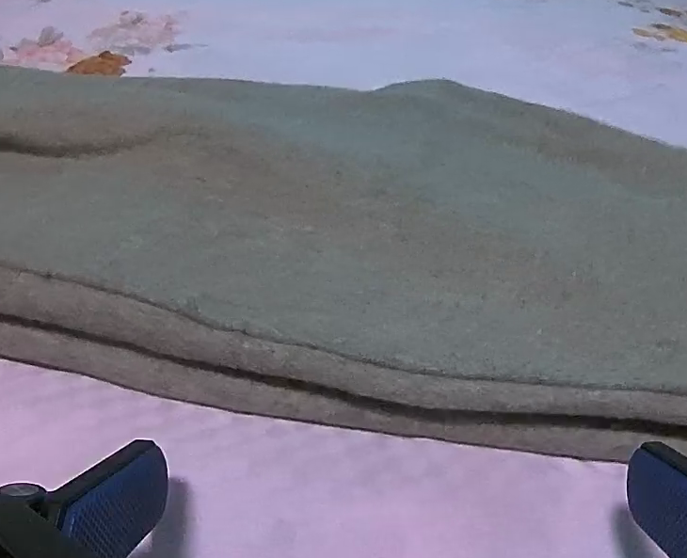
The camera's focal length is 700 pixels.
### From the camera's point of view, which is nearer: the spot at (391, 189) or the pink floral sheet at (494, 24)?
The spot at (391, 189).

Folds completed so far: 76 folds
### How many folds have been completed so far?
So far, 76 folds have been completed.

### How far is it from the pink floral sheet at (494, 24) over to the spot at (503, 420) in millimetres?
506 millimetres.

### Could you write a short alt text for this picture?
A folded piece of fabric lies in front of the two fingers of a gripper.

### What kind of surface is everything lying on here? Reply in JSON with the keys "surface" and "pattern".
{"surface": "pale pinkish-white sheet or cloth", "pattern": "floral"}

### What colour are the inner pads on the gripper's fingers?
The pads on the gripper's fingers are dark blue.

